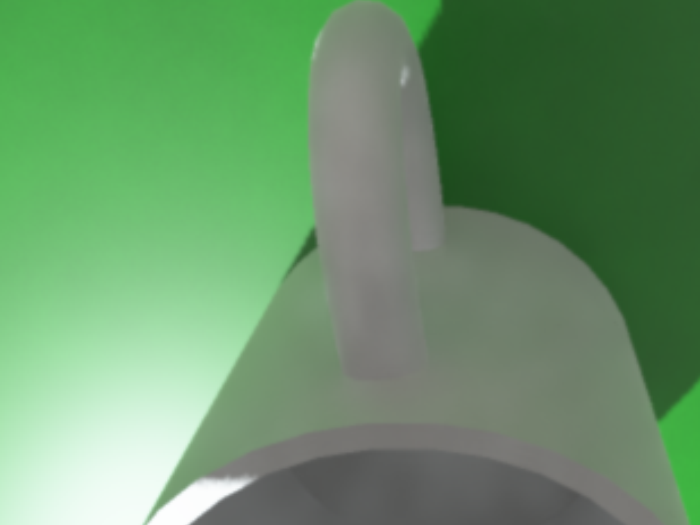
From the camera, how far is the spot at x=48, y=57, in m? It's about 0.167 m away.
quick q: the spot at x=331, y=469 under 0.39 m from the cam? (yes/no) Yes
